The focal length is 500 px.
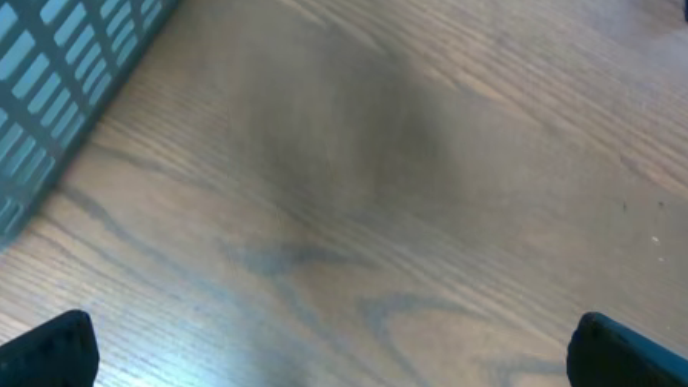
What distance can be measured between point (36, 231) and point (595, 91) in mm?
505

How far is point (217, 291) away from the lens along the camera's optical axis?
379 mm

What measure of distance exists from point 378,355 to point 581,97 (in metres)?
0.309

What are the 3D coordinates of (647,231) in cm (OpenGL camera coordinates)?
(27.2, -3.3, -45.6)

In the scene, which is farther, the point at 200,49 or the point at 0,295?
the point at 200,49

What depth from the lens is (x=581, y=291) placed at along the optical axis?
1.413ft

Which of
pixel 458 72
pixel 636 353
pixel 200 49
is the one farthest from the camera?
pixel 458 72

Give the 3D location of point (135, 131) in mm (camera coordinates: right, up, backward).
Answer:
(-169, 51, -397)

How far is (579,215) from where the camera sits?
448 millimetres

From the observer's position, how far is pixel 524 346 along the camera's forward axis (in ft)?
1.346

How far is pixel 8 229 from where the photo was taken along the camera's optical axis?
329mm

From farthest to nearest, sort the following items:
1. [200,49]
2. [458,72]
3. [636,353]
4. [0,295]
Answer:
[458,72], [200,49], [0,295], [636,353]

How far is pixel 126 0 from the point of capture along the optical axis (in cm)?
31.4

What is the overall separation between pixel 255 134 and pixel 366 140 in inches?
3.71

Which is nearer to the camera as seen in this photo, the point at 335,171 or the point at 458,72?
the point at 335,171

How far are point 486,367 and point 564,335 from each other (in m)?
0.074

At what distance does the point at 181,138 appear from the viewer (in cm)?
40.2

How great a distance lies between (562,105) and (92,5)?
40.5 centimetres

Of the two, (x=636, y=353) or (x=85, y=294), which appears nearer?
(x=636, y=353)

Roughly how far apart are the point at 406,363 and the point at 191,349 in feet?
0.529

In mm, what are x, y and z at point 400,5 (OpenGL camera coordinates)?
(53, 181, -470)

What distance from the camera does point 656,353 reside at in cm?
7.8

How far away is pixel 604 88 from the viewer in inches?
19.19
